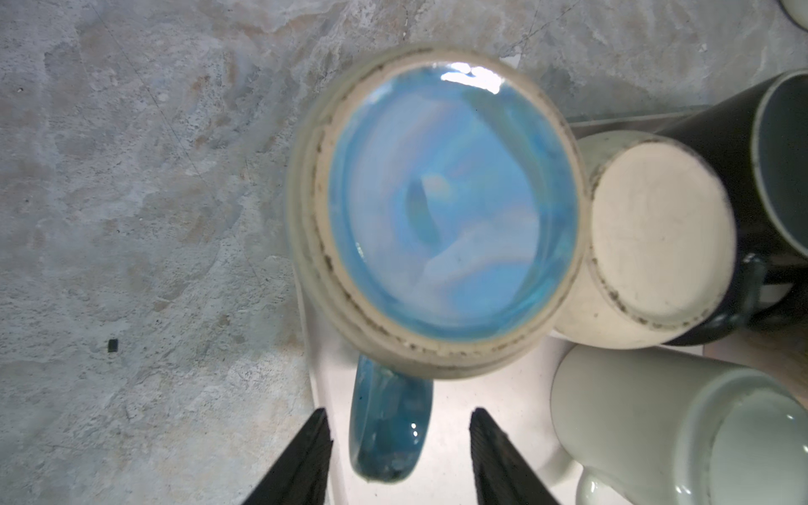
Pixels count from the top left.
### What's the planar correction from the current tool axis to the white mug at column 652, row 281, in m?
0.095m to the right; 0.034m up

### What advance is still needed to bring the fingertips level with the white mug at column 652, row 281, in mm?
28mm

